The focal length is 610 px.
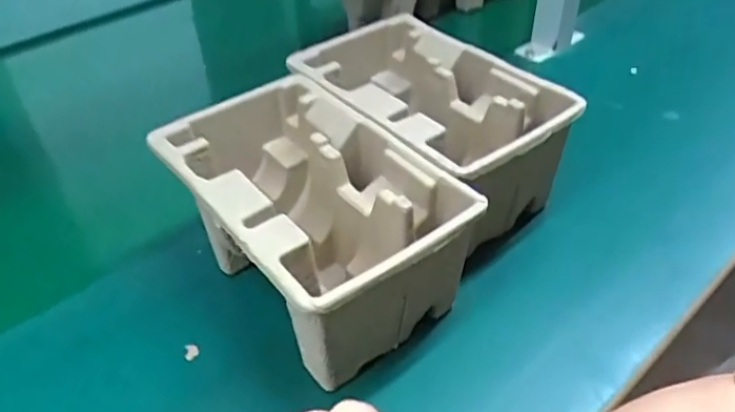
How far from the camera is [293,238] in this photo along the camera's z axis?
0.375 metres

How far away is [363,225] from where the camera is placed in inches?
17.46

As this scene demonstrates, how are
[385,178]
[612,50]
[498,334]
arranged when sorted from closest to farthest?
[385,178] → [498,334] → [612,50]

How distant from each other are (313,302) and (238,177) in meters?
0.124

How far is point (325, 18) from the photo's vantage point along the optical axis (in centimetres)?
118.4

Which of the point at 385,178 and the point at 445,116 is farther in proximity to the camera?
the point at 445,116

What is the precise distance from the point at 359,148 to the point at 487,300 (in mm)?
167

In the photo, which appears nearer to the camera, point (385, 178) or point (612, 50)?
point (385, 178)

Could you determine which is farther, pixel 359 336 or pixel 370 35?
pixel 370 35

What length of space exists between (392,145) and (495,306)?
0.594 feet

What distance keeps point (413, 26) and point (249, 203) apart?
0.271m

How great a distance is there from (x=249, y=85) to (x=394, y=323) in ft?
3.011

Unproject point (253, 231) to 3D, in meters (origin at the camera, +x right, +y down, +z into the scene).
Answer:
(-0.070, 0.016, 0.380)

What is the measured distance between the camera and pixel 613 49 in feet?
2.965

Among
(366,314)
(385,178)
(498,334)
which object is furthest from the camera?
(498,334)

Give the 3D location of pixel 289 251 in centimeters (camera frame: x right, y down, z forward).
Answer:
(-4.7, 2.7, 36.7)

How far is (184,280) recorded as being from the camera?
0.494 meters

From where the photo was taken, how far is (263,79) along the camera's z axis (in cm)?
118.8

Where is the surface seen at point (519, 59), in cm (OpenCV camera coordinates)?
(19.4, -18.6, 77.6)

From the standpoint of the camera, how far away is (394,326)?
42.8 cm

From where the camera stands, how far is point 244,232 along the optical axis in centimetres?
37.9

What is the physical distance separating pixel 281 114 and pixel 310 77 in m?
0.042

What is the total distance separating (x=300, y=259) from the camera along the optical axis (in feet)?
1.247
